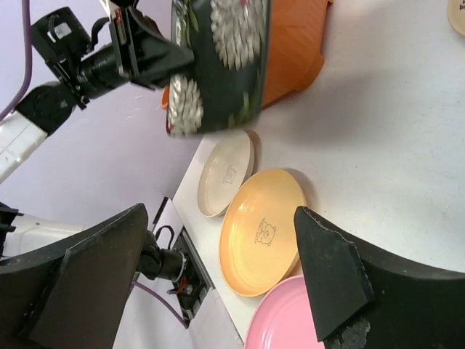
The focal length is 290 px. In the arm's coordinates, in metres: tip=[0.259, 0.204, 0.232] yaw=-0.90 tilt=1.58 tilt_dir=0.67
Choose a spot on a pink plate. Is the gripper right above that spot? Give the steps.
Pink plate: pixel (281, 325)
Spot straight below the gripper: (423, 291)
Error right in the picture ≈ -0.172 m
Error up in the picture ≈ 0.001 m
Picture right, in the arm's axes = (cos(yaw), sin(yaw)) = (cos(-0.90), sin(-0.90)) = (0.622, -0.783)
Picture up, in the arm's axes = (-sin(yaw), cos(yaw)) = (0.783, 0.622)
Move = error right × picture right + error up × picture up = -0.172 × (0.622, -0.783) + 0.001 × (0.783, 0.622) = (-0.106, 0.135) m
Target = tip + move = (0.259, 0.204) + (-0.106, 0.135) = (0.153, 0.339) m
Distance to move = √((-0.106)² + 0.135²) = 0.172 m
Lined up (within 0.02 m)? 0.172 ≥ 0.02, so no
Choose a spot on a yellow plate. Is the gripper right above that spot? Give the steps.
Yellow plate: pixel (259, 254)
Spot straight below the gripper: (423, 291)
Error right in the picture ≈ -0.207 m
Error up in the picture ≈ 0.107 m
Picture right, in the arm's axes = (cos(yaw), sin(yaw)) = (cos(-0.90), sin(-0.90)) = (0.622, -0.783)
Picture up, in the arm's axes = (-sin(yaw), cos(yaw)) = (0.783, 0.622)
Move = error right × picture right + error up × picture up = -0.207 × (0.622, -0.783) + 0.107 × (0.783, 0.622) = (-0.045, 0.229) m
Target = tip + move = (0.259, 0.204) + (-0.045, 0.229) = (0.214, 0.433) m
Distance to move = √((-0.045)² + 0.229²) = 0.233 m
Lined up (within 0.02 m)? 0.233 ≥ 0.02, so no
